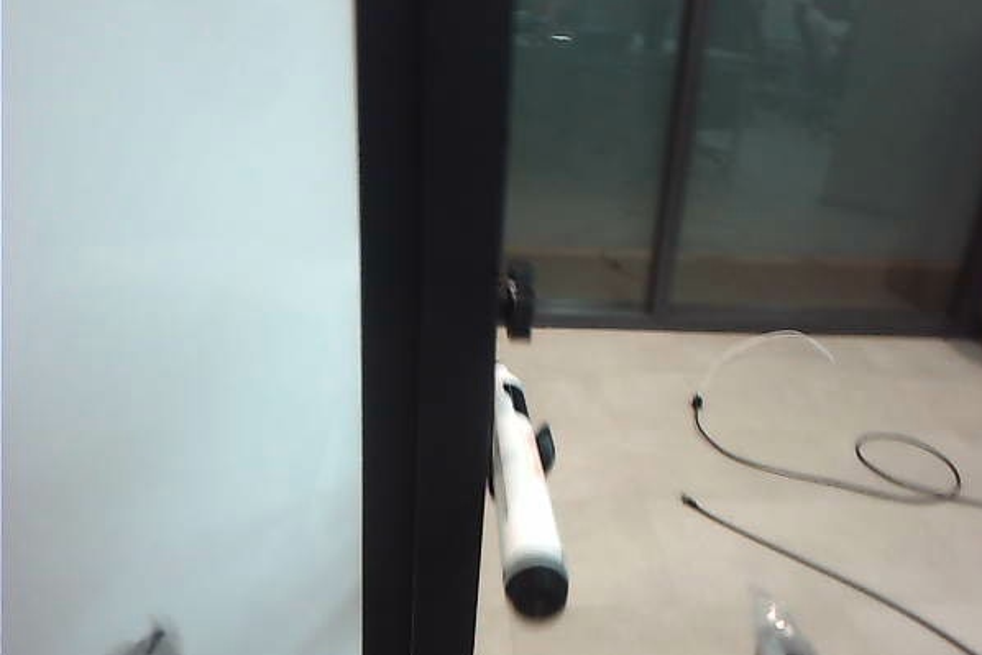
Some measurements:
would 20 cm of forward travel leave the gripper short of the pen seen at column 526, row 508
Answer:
No
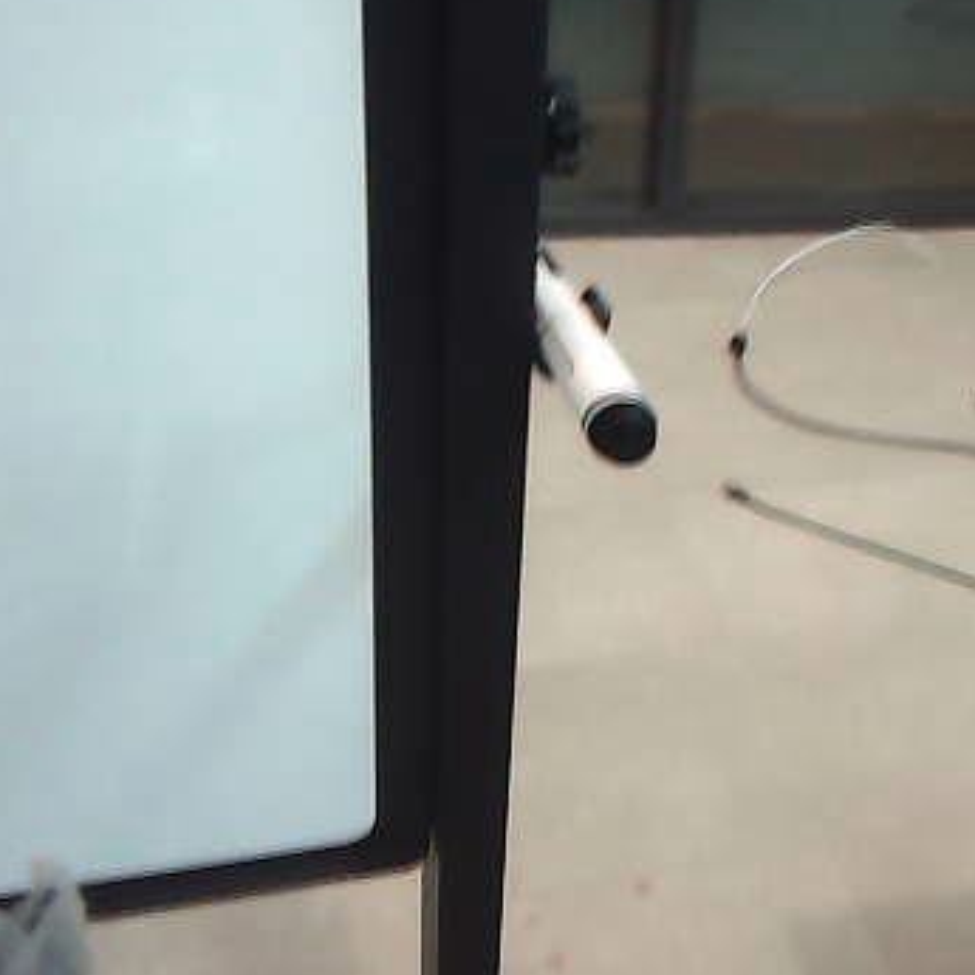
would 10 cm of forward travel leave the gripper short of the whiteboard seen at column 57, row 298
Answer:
Yes
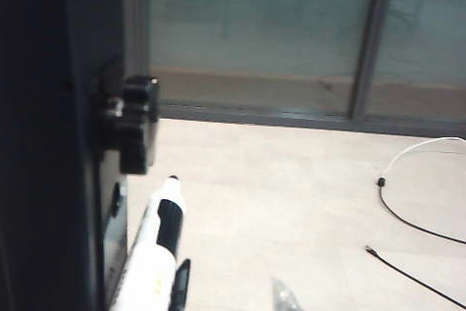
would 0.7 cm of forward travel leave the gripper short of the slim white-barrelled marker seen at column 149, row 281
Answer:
Yes
